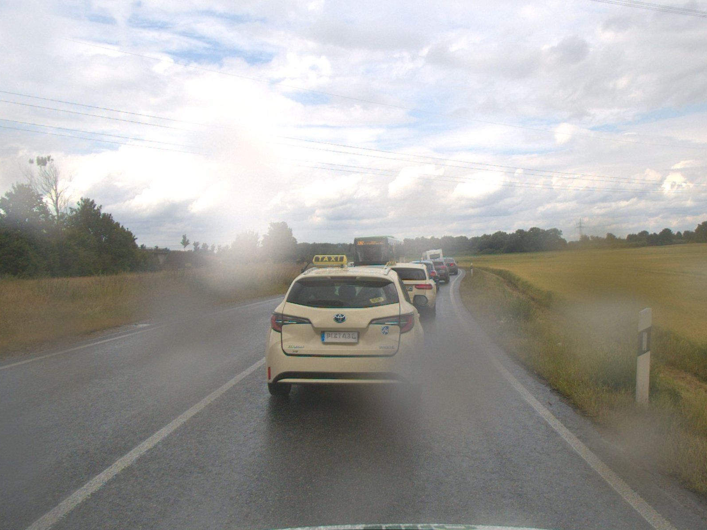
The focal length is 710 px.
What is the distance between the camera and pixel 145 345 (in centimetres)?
1328

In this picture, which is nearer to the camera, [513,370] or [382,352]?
[382,352]

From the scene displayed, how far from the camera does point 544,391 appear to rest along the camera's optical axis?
8499mm

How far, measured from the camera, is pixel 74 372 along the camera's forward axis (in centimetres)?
993

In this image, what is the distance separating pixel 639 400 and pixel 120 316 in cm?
1627

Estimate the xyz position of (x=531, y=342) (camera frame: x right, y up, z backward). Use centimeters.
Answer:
(320, -133, -1267)

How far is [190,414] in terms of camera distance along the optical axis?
720 centimetres

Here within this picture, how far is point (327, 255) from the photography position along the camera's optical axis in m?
8.57

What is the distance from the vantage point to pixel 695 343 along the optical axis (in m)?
15.0

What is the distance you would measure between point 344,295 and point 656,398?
3.53 meters

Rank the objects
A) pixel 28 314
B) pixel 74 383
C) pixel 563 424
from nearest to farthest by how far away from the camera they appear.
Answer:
pixel 563 424, pixel 74 383, pixel 28 314

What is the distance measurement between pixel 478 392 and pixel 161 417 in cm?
361

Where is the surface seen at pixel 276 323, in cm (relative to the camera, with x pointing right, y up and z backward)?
(-79, -58, -742)

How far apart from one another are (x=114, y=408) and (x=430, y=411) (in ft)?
10.8

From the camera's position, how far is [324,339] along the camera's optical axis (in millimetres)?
7167

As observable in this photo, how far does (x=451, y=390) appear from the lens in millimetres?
8455

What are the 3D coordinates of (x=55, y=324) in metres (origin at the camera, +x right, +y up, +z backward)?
(-7.16, -1.36, -17.50)

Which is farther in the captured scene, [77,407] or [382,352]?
[77,407]

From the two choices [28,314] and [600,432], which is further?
[28,314]

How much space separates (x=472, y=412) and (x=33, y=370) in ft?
21.5

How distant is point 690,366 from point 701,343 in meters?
0.58

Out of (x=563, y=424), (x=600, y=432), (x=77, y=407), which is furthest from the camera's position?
(x=77, y=407)

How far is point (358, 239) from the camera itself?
51216mm
